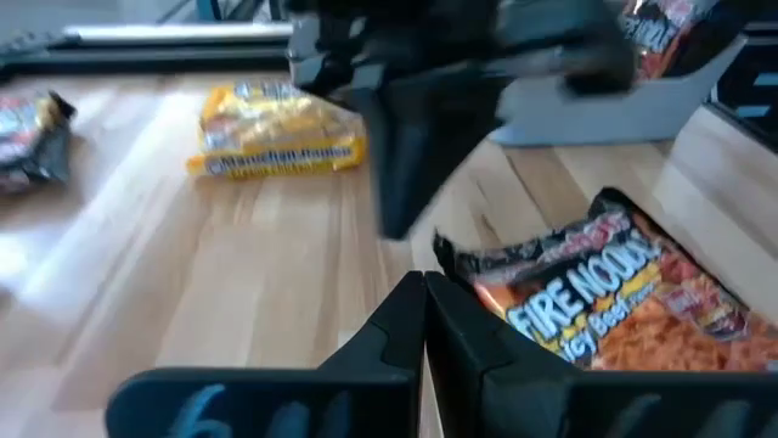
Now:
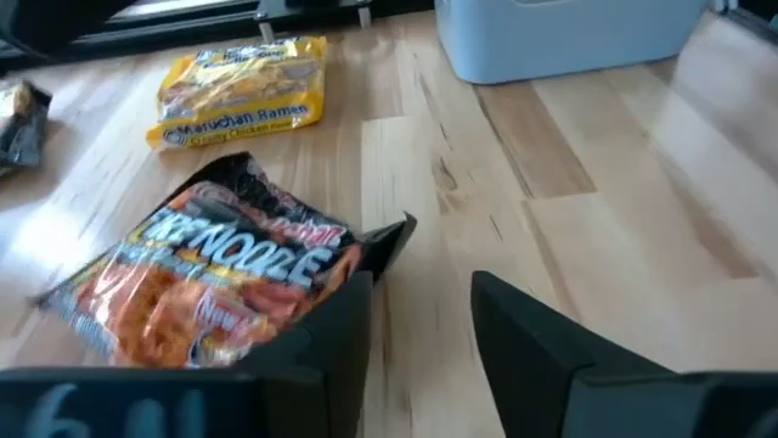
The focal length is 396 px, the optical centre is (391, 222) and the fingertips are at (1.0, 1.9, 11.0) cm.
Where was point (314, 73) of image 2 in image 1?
[357, 119]
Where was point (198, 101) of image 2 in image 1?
[245, 135]
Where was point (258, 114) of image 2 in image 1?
[301, 153]
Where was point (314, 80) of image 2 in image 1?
[359, 126]
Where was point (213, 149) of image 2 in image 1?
[253, 182]
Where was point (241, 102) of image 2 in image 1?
[288, 140]
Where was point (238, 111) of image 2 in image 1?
[283, 148]
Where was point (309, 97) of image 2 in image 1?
[355, 142]
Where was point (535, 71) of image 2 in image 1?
[558, 139]
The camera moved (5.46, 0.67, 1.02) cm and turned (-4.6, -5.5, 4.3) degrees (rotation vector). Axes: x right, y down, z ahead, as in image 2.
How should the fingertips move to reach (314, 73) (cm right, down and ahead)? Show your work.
Match in image 1: (357, 119)
Lens distortion: small
With the camera's turn undone = (357, 119) rotated by (4.6, 5.5, -4.3) degrees = (386, 86)
Parallax in x = 386 - 314 = 72 px
Pixels from centre = 386 - 391 = -5 px
Depth = (focal length * move right - pixels from centre * move ahead) / parallax = (396 * 5.46 - (-5) * 1.02) / 72 = (2162.16 - (-5.1)) / 72 = 2167.26 / 72 = 30.1 cm
Right of the camera = (x - centre x) * depth / focal length = (314 - 391) * 30.1 / 396 = -5.9 cm
Down from the camera = (y - centre y) * depth / focal length = (73 - 222) * 30.1 / 396 = -11.3 cm
From the fingertips = (right, down, depth) - fingertips = (-5.9, -11.3, 30.1) - (1.0, 1.9, 11.0) = (-6.9, -13.2, 19.1) cm
Is that point where the fingertips would close? no
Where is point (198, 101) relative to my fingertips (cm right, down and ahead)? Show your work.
Match in image 1: (245, 135)
Lens distortion: small
With the camera's turn undone = (245, 135) rotated by (4.6, 5.5, -4.3) degrees = (277, 114)
Parallax in x = 277 - 198 = 79 px
Pixels from centre = 277 - 391 = -114 px
Depth = (focal length * move right - pixels from centre * move ahead) / parallax = (396 * 5.46 - (-114) * 1.02) / 79 = (2162.16 - (-116.28)) / 79 = 2278.44 / 79 = 28.8 cm
Right of the camera = (x - centre x) * depth / focal length = (198 - 391) * 28.8 / 396 = -14.0 cm
Down from the camera = (y - centre y) * depth / focal length = (101 - 222) * 28.8 / 396 = -8.8 cm
From the fingertips = (right, down, depth) - fingertips = (-14.0, -8.8, 28.8) - (1.0, 1.9, 11.0) = (-15.0, -10.7, 17.8) cm
Is that point where the fingertips would close? no
